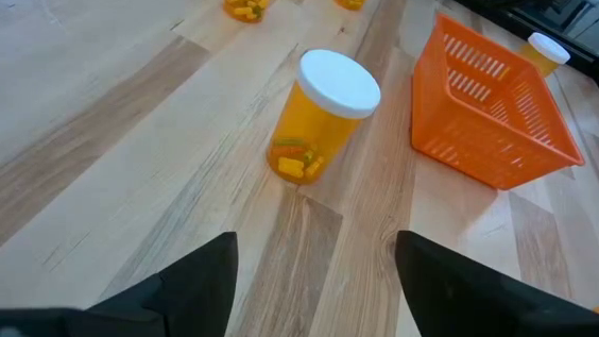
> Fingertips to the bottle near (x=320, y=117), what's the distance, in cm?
~8.1 centimeters.
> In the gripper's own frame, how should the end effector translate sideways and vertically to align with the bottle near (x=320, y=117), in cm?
Right 0.5 centimeters, up 3.0 centimeters.
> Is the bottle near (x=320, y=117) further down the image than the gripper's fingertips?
No.
